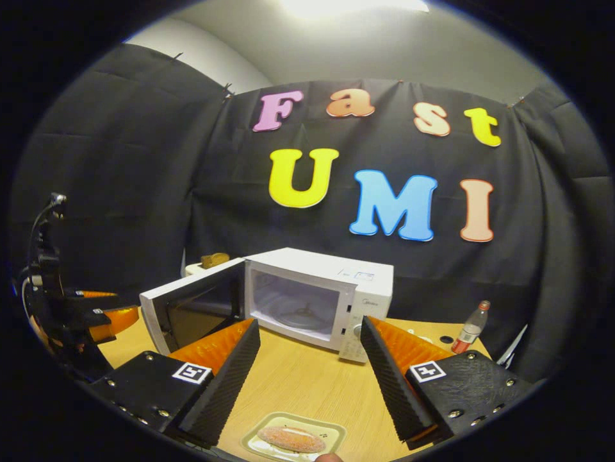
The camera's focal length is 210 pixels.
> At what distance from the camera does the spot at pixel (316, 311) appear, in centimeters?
About 62.4 cm from the camera.
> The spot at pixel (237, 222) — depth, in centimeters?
It's 101.2 cm away.
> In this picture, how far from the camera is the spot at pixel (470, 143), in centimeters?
63.7 cm, roughly.
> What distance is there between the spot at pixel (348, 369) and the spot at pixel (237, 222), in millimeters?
Just about 888 mm.
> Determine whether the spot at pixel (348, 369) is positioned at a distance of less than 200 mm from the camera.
no
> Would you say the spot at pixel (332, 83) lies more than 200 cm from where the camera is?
no
